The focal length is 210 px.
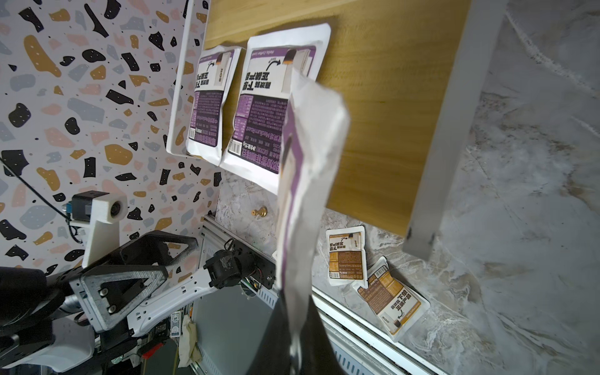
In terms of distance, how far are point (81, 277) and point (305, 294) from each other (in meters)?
0.30

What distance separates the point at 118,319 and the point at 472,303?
0.53m

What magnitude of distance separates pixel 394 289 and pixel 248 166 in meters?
0.38

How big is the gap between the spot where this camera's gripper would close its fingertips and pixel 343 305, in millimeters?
461

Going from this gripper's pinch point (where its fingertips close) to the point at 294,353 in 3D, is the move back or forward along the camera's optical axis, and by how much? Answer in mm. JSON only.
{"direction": "back", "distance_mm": 30}

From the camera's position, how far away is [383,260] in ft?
1.44

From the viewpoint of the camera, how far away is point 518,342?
0.32m

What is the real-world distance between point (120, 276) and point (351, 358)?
0.48 meters

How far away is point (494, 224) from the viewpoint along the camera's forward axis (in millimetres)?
342

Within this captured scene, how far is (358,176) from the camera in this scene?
0.14 m

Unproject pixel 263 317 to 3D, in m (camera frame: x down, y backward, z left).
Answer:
(0.372, -0.635, 0.096)

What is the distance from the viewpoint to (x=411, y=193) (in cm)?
12.2

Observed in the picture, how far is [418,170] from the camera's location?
0.12 meters

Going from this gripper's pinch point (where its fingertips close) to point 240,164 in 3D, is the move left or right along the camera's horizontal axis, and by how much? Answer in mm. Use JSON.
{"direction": "left", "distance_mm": 53}

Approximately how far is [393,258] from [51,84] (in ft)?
2.80

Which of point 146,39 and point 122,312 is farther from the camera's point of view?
point 146,39

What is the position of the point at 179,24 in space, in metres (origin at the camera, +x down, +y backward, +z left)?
(-0.465, -0.647, 0.359)

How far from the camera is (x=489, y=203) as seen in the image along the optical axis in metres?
0.35

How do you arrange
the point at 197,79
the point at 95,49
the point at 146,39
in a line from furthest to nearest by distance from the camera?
the point at 146,39, the point at 95,49, the point at 197,79

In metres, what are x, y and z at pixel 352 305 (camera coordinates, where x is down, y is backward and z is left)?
(0.253, -0.478, -0.128)

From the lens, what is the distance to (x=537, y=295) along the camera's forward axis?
0.31 m

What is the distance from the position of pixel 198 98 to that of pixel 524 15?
509 mm

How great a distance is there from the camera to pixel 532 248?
0.32 metres

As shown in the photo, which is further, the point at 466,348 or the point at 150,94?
the point at 150,94

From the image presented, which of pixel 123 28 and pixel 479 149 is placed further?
pixel 123 28

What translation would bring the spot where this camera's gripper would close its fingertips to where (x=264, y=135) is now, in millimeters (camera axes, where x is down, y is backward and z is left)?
(-90, -83, 27)

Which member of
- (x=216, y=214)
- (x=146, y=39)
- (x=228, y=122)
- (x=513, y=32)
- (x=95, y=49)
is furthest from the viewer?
(x=216, y=214)
